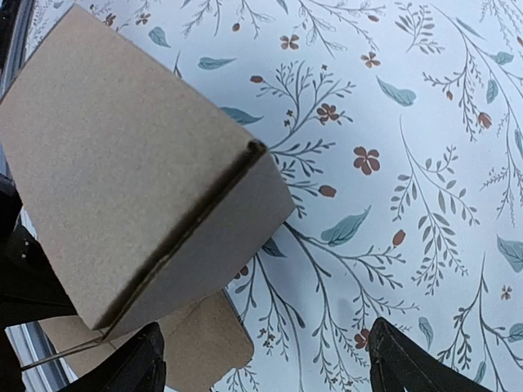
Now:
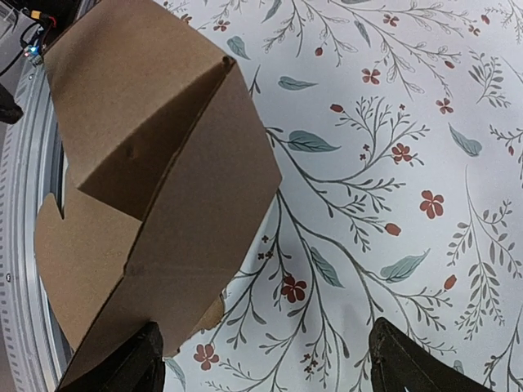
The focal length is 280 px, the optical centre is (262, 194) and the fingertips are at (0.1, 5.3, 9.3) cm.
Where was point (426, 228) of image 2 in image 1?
[364, 185]
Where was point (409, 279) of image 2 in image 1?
[352, 240]
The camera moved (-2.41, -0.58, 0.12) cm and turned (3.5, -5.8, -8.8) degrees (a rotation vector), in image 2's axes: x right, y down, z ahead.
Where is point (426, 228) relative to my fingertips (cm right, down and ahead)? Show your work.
In image 1: (364, 185)
Lens distortion: too large to triangulate
Depth by eye ~ 14.2 cm
Right of the camera ~ 9.5 cm
Down from the camera ~ 2.0 cm
Offset = (right, down, depth) - fingertips = (9.5, 2.0, 14.2) - (0.1, 5.3, 9.3) = (9.4, -3.3, 4.9) cm
Between the fingers? no
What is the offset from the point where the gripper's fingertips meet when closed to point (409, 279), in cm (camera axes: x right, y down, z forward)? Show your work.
In image 1: (352, 240)
Lens distortion: too large to triangulate
Depth by eye ~ 13.9 cm
Right of the camera ~ 8.3 cm
Down from the camera ~ 4.8 cm
Offset = (right, down, depth) - fingertips = (8.3, 4.8, 13.9) - (0.1, 5.3, 9.3) = (8.2, -0.5, 4.6) cm
Between the fingers? no
